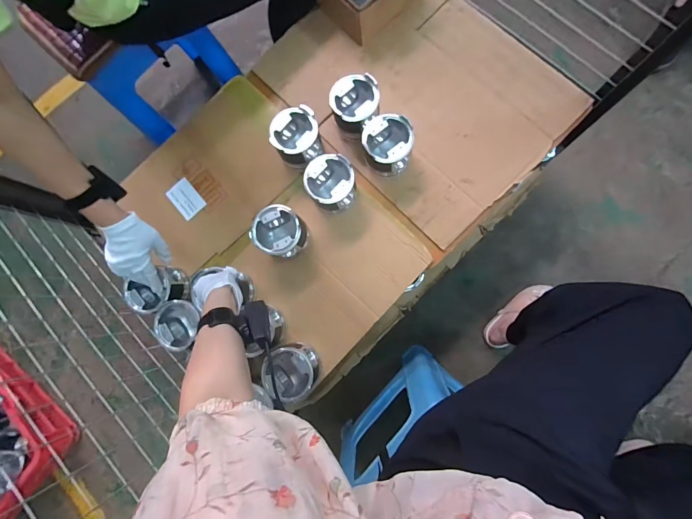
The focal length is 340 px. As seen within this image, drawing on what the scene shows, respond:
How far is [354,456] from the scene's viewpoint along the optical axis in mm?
738

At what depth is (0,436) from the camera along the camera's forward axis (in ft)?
3.127

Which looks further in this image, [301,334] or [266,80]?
[266,80]

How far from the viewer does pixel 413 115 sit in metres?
0.755

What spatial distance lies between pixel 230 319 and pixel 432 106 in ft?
1.993

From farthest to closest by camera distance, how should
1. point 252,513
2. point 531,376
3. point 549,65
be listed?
point 549,65
point 531,376
point 252,513

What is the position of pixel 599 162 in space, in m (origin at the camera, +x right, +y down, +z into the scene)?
(0.730, -0.279, 0.979)

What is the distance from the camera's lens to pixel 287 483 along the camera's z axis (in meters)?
0.216

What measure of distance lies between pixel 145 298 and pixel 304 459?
58.2 cm

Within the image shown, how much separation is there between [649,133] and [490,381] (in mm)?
991

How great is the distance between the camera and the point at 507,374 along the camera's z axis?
50.1cm

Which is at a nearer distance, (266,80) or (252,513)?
(252,513)

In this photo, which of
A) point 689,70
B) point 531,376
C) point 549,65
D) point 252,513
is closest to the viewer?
point 252,513

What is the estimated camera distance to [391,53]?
2.576ft

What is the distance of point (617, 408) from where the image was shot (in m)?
0.449

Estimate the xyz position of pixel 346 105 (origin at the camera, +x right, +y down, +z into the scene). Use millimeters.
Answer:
(2, -326, 722)

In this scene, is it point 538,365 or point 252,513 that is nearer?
point 252,513

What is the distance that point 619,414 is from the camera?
44.6cm

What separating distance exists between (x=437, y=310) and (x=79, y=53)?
108.0cm

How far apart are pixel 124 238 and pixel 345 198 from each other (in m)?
0.412

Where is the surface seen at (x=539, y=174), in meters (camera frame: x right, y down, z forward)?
(0.468, -0.205, 0.822)

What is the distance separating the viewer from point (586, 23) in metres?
0.636

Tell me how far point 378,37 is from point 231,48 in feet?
2.157
